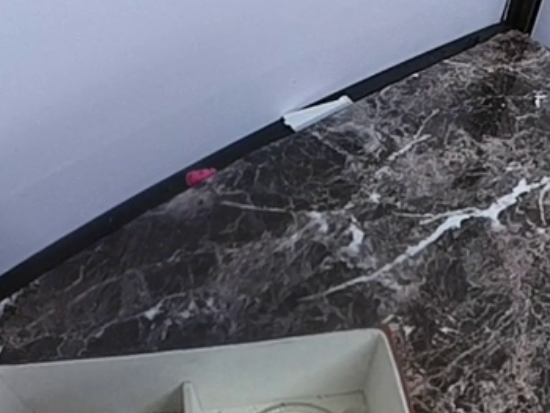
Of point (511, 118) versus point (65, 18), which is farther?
point (511, 118)

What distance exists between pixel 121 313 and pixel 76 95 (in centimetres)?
12.8

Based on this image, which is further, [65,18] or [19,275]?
[19,275]

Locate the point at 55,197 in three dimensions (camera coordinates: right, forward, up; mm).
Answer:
(-140, 328, 8)

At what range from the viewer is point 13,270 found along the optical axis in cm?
32.8

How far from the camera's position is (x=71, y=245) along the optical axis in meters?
0.34

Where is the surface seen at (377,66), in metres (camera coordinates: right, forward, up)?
(0.093, 0.484, 0.131)

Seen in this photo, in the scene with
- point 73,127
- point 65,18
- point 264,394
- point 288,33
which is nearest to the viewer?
point 264,394

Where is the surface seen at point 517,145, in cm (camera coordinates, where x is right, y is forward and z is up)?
(19.1, 39.7, 5.2)

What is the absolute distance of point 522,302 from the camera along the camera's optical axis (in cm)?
29.3

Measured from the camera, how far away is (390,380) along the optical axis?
0.662ft

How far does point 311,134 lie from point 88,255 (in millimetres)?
182

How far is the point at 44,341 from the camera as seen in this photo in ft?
0.90

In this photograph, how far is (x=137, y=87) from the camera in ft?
1.07

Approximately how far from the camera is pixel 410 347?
27.4 centimetres

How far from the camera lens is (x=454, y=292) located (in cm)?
29.9

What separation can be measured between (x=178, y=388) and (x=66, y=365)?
0.05m

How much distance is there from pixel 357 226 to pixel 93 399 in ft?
0.62

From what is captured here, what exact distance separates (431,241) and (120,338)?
0.19m

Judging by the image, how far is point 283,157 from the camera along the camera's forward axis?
0.38 metres

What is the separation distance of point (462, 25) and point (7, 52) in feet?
1.53

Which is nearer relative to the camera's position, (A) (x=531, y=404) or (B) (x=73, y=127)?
(A) (x=531, y=404)

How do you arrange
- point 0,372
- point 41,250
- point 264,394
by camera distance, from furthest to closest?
point 41,250 > point 264,394 > point 0,372
